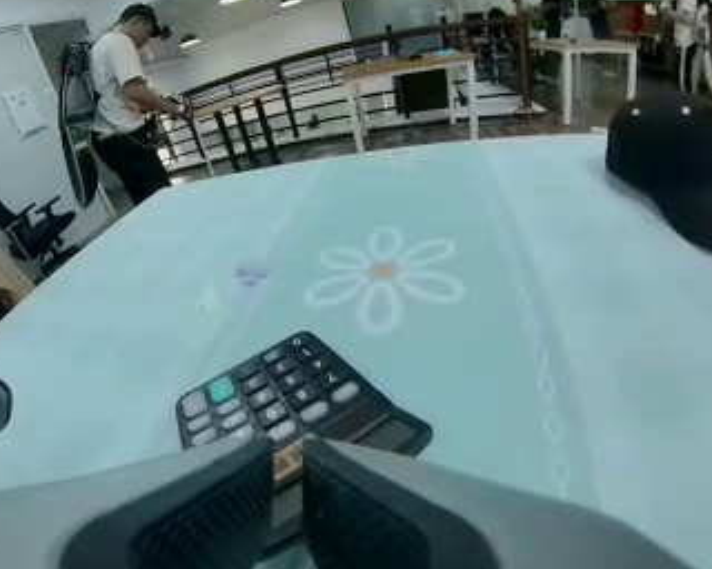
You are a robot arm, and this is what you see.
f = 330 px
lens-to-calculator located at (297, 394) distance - 203 mm
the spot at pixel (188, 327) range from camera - 300 mm
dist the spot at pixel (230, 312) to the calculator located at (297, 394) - 144 mm
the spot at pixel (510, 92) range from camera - 3523 mm
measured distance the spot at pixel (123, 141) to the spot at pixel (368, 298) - 1627 mm
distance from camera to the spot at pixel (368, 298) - 299 mm
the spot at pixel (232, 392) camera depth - 211 mm
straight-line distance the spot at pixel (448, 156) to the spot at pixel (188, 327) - 481 mm
